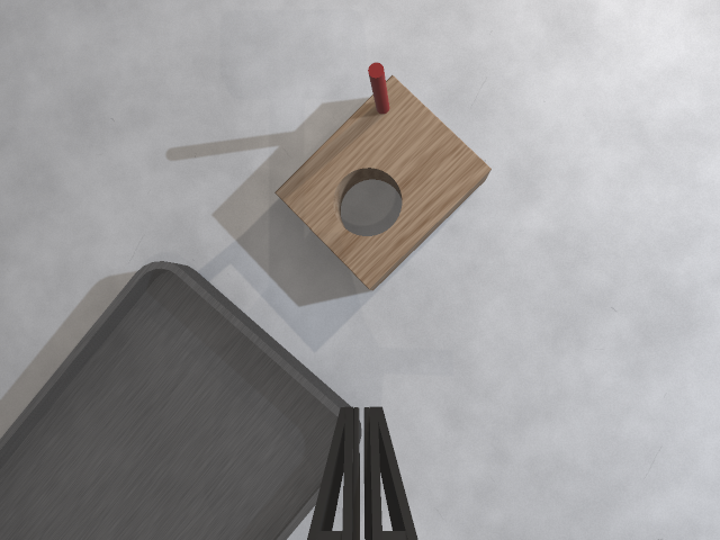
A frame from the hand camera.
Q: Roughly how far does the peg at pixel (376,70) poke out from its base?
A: about 2 inches
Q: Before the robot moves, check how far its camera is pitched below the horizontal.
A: about 83°
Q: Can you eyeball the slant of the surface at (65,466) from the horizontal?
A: about 0°
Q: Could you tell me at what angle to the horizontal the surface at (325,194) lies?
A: about 0°
